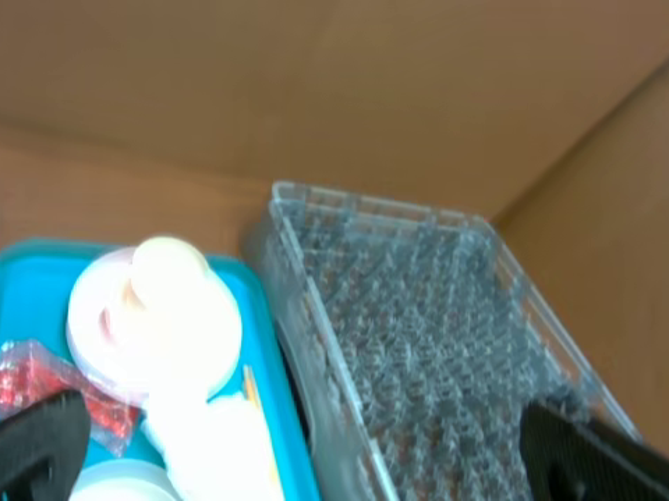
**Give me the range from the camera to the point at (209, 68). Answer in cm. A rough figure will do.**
59 centimetres

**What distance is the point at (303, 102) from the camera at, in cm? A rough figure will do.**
68 centimetres

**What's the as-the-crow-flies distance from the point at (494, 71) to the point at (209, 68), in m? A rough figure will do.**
0.46 metres

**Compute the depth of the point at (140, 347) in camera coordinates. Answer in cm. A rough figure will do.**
43 centimetres

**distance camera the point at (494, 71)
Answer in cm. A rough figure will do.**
76 centimetres

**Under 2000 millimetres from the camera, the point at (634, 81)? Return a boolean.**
true

